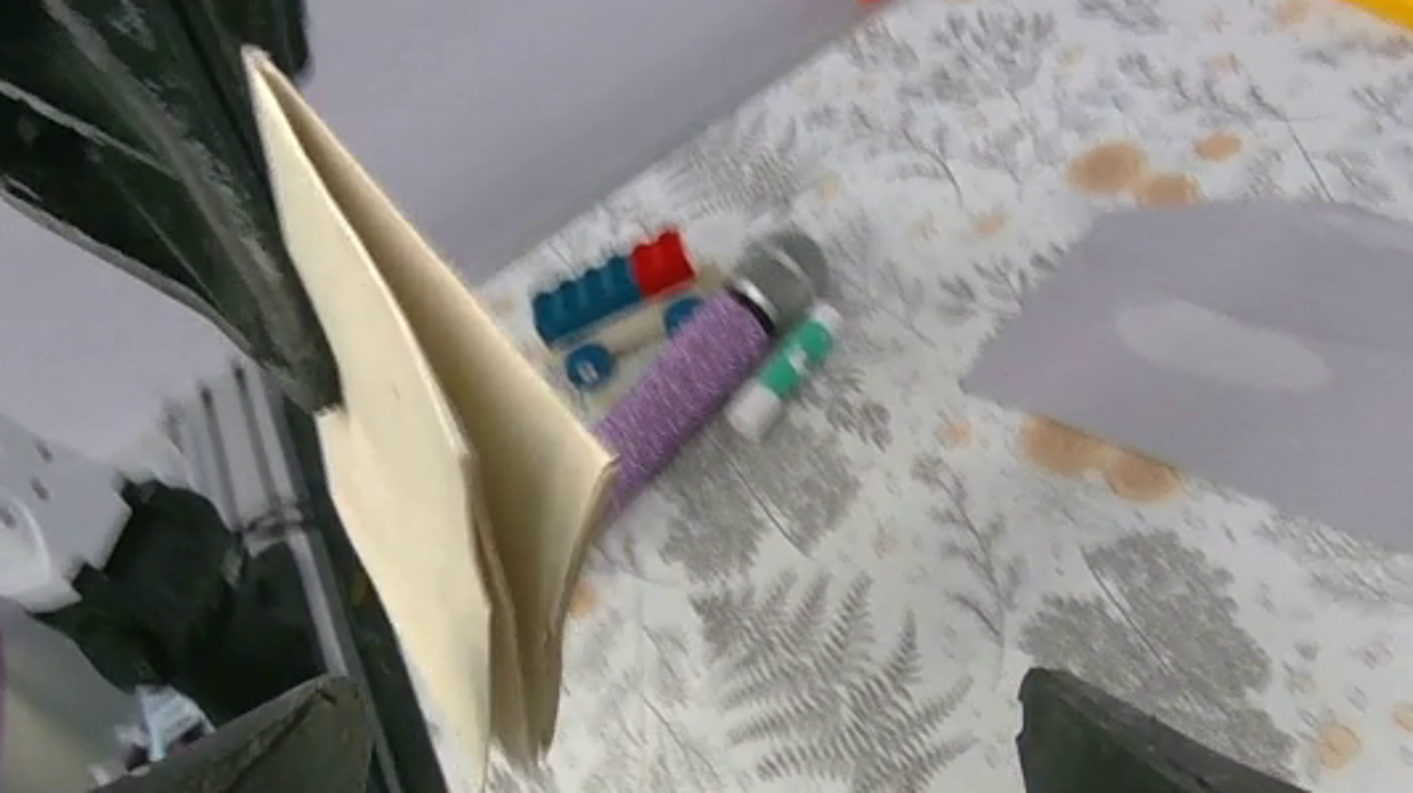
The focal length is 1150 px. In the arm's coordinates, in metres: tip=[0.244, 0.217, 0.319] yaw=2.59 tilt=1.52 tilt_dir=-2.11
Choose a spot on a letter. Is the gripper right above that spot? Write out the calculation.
Letter: at (438, 460)
Where the gripper would land: (691, 692)
Offset right in the image ~ -0.014 m
Offset up in the image ~ 0.014 m
Image right, in the arm's axes = (cos(yaw), sin(yaw)) = (cos(2.59), sin(2.59)) = (-0.852, 0.524)
Image up, in the arm's axes = (-sin(yaw), cos(yaw)) = (-0.524, -0.852)
Move = offset right * image right + offset up * image up = -0.014 * (-0.852, 0.524) + 0.014 * (-0.524, -0.852) = (0.005, -0.019) m
Goal = tip + move = (0.244, 0.217) + (0.005, -0.019) = (0.249, 0.198) m
Length of the move = sqrt(0.005**2 + (-0.019)**2) = 0.01965 m
Lined up (within 0.02 m)? 0.01965 < 0.02, so yes
